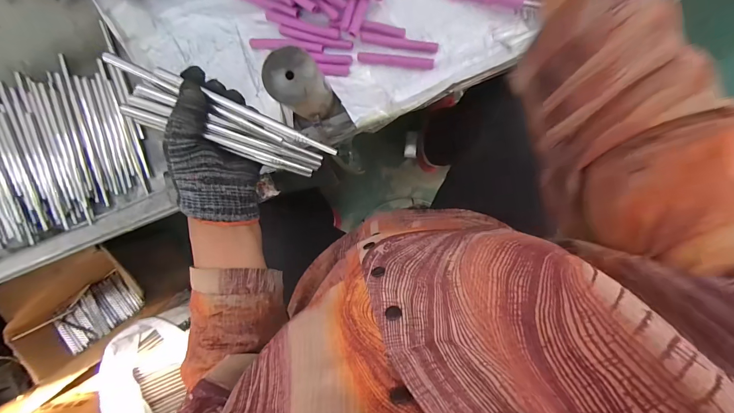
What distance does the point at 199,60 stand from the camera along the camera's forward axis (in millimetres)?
470

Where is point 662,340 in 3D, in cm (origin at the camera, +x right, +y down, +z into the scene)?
(13.3, 6.0, 14.1)

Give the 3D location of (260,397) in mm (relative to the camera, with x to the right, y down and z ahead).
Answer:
(-77, 138, 227)

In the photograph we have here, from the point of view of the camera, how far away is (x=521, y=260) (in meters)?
0.228

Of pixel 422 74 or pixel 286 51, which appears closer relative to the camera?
pixel 286 51

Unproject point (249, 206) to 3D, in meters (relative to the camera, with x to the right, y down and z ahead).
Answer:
(-0.121, 0.000, 0.324)

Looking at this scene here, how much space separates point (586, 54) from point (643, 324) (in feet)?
0.620

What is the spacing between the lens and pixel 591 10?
0.712 ft

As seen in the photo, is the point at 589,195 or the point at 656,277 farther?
the point at 589,195

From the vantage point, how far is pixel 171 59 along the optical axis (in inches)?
18.48

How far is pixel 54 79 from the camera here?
482mm

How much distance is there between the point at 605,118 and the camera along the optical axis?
23.7 centimetres

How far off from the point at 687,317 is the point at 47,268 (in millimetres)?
1409

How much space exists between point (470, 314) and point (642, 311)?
92 millimetres

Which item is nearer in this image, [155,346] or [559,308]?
[559,308]

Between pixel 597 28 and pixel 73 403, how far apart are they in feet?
4.749

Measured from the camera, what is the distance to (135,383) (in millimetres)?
859

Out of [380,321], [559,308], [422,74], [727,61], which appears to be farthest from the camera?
[727,61]

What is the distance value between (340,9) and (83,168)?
1.518 ft

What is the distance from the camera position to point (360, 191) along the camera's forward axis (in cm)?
102.5

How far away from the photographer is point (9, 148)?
48.6cm

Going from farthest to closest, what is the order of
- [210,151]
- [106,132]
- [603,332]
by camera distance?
1. [106,132]
2. [210,151]
3. [603,332]

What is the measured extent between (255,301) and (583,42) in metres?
0.364
